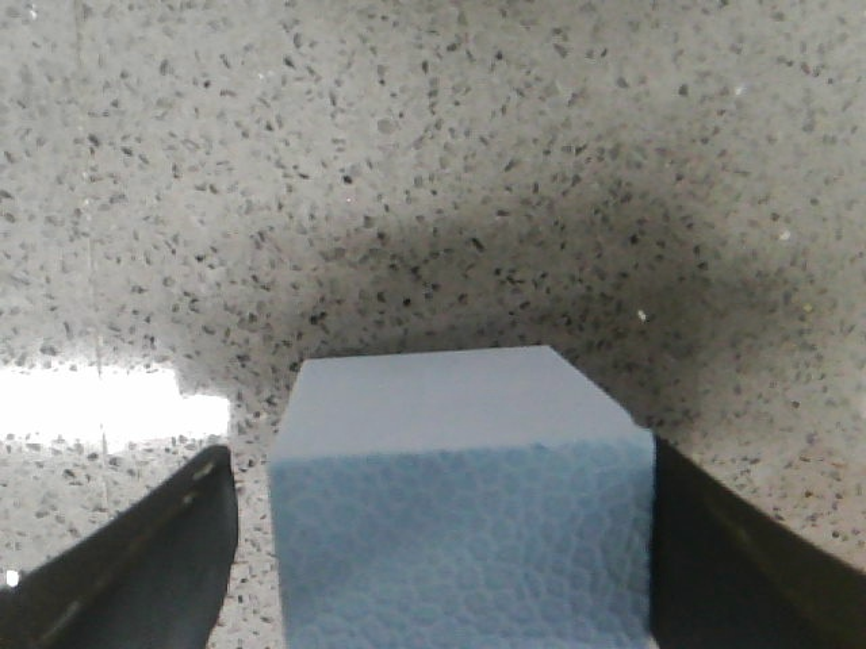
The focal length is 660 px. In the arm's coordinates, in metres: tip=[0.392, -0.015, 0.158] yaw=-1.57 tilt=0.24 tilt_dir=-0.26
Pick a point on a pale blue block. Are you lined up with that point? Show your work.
Pale blue block: at (462, 494)
Spot straight below the gripper: (445, 491)
Offset right in the image ≈ 0.001 m
Offset up in the image ≈ 0.005 m
Image right, in the arm's axes = (cos(yaw), sin(yaw)) = (cos(-1.57), sin(-1.57)) = (0.001, -1.000)
Image up, in the arm's axes = (-sin(yaw), cos(yaw)) = (1.000, 0.001)
Move = offset right × image right + offset up × image up = 0.001 × (0.001, -1.000) + 0.005 × (1.000, 0.001) = (0.005, -0.001) m
Target = tip + move = (0.392, -0.015) + (0.005, -0.001) = (0.397, -0.016) m
Distance to move = √(0.005² + (-0.001)²) = 0.005 m
Lined up (within 0.02 m)? 0.005 < 0.02, so yes
